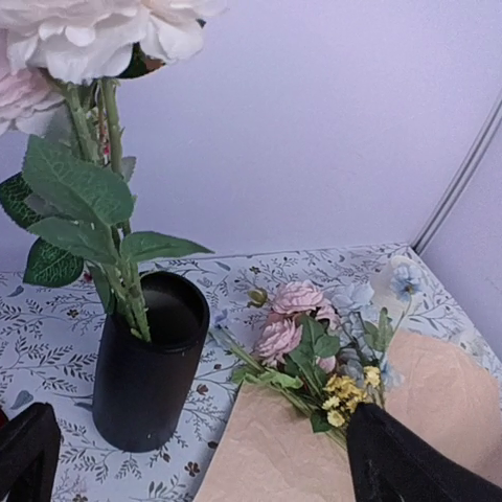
Prompt: Quick check: the black vase at pixel (x=143, y=382) wider than 10 cm?
1: No
2: Yes
Response: 1: No

Prompt: distance from camera to the pale blue bloom at pixel (x=408, y=276)?
1: 24.1 cm
2: 49.0 cm
Response: 2: 49.0 cm

Prompt: Between the black vase at pixel (x=143, y=382) and the green leaf at pixel (x=52, y=267), what's closest to the camera?
1: the black vase
2: the green leaf
Response: 2: the green leaf

